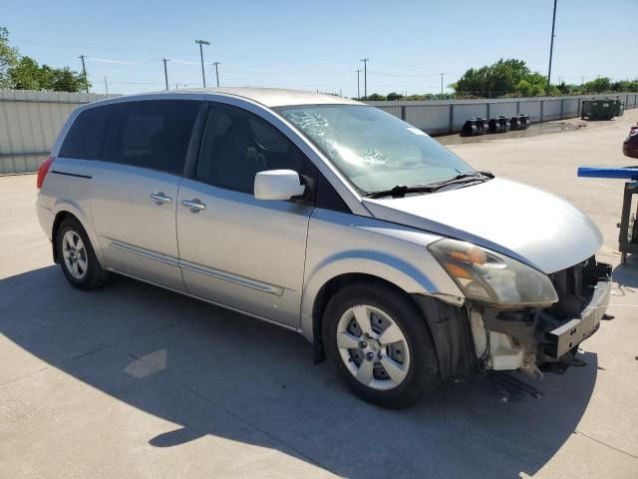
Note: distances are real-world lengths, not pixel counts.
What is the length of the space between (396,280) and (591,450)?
1.29 m

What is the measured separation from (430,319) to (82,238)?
3.49 meters

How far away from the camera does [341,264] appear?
3027mm

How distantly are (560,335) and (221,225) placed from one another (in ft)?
7.11

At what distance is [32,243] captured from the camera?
6.97m

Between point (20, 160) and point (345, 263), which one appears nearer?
point (345, 263)

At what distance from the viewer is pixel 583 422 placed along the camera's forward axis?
293 cm

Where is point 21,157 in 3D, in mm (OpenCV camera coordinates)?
(-8310, -2297, 14875)

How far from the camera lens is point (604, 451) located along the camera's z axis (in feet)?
8.78

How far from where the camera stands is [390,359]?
2.99 m

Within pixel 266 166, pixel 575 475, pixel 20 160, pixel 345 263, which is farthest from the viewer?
pixel 20 160

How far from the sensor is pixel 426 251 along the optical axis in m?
2.73

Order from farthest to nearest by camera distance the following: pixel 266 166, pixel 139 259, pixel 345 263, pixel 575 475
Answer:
1. pixel 139 259
2. pixel 266 166
3. pixel 345 263
4. pixel 575 475

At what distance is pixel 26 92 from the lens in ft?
47.9

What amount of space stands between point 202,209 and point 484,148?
20800 millimetres

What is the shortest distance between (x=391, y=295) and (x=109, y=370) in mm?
2017

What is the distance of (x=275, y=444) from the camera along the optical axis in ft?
9.13

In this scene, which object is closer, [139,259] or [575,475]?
[575,475]

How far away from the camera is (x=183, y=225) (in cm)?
383

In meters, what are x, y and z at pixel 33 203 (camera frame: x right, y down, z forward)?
(-5.43, -0.69, 10.12)

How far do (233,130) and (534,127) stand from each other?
40.1 metres

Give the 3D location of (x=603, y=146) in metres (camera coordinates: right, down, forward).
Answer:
(11.11, -3.64, 20.80)

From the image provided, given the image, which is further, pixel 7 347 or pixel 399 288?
pixel 7 347
